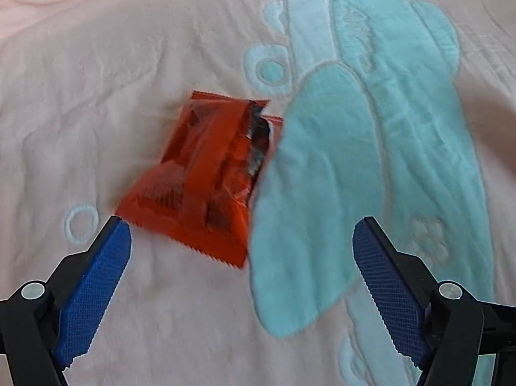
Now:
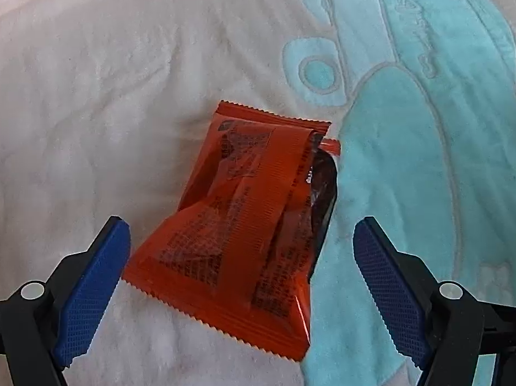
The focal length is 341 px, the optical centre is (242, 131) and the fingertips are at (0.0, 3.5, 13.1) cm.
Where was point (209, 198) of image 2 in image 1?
[180, 156]
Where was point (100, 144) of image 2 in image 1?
[103, 124]
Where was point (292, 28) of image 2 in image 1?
[253, 37]
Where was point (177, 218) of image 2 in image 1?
[156, 169]
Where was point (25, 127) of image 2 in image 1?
[43, 113]
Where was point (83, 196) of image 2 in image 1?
[88, 162]
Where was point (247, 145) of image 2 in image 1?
[206, 116]
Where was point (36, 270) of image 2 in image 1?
[48, 218]
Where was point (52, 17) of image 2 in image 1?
[64, 30]
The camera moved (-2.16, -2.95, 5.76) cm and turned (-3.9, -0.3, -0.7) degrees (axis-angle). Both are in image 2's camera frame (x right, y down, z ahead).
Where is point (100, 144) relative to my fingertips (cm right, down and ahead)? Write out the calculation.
In image 1: (103, 124)
Lens distortion: small
Without the rotation = (103, 124) rotated by (3.9, 0.3, 0.7) degrees = (105, 99)
Parallax in y = 99 - 144 = -45 px
Pixels from centre = 99 - 131 = -32 px
Depth = (focal length * move down - pixels from centre * move ahead) / parallax = (341 * (-2.95) - (-32) * 5.76) / (-45) = (-1005.95 - (-184.32)) / (-45) = -821.63 / (-45) = 18.3 cm
Right of the camera ≈ -8.2 cm
Down from the camera ≈ 0.7 cm
Offset = (right, down, depth) - fingertips = (-8.2, 0.7, 18.3) - (0.0, 3.5, 13.1) = (-8.2, -2.8, 5.2) cm
Between the fingers? no
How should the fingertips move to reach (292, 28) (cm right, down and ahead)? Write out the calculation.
In image 1: (253, 37)
Lens distortion: small
Without the rotation = (253, 37) rotated by (3.9, 0.3, 0.7) degrees = (256, 12)
Parallax in x = 256 - 292 = -36 px
Pixels from centre = 256 - 242 = 14 px
Depth = (focal length * move right - pixels from centre * move ahead) / parallax = (341 * (-2.16) - 14 * 5.76) / (-36) = (-736.56 - 80.64) / (-36) = -817.2 / (-36) = 22.7 cm
Right of the camera ≈ 3.5 cm
Down from the camera ≈ -7.2 cm
Offset = (right, down, depth) - fingertips = (3.5, -7.2, 22.7) - (0.0, 3.5, 13.1) = (3.5, -10.7, 9.6) cm
Between the fingers? no
